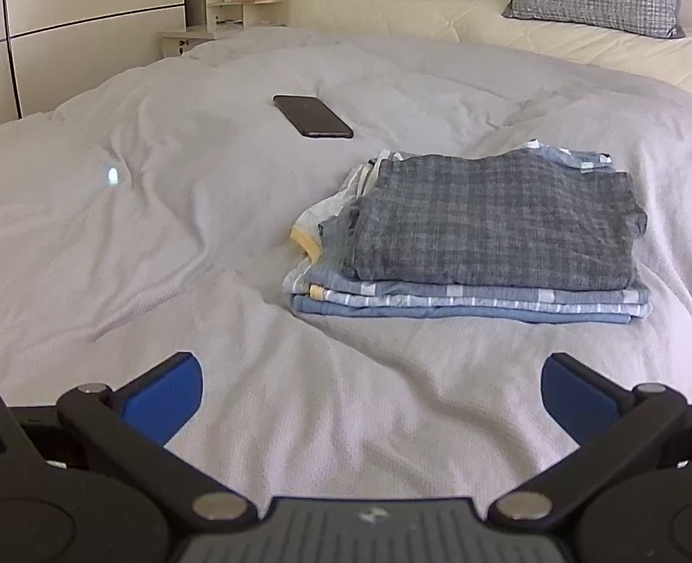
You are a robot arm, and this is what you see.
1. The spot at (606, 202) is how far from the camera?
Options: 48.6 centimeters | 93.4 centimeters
48.6 centimeters
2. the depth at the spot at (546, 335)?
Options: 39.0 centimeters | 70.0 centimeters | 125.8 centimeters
39.0 centimeters
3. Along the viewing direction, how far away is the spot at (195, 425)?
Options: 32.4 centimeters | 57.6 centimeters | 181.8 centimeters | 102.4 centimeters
32.4 centimeters
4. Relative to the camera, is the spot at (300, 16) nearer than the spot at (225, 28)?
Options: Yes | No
Yes
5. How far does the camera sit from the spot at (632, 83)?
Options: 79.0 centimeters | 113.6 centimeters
79.0 centimeters
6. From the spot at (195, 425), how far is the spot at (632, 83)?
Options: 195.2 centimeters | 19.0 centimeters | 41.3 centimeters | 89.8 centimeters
89.8 centimeters
